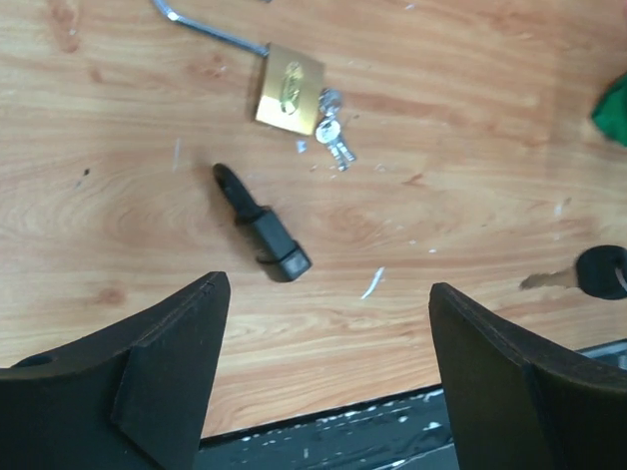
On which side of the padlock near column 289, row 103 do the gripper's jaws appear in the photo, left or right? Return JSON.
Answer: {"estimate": "right"}
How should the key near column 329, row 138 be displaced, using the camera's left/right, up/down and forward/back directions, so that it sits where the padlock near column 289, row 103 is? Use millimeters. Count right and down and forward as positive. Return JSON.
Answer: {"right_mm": -29, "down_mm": -18, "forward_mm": -33}
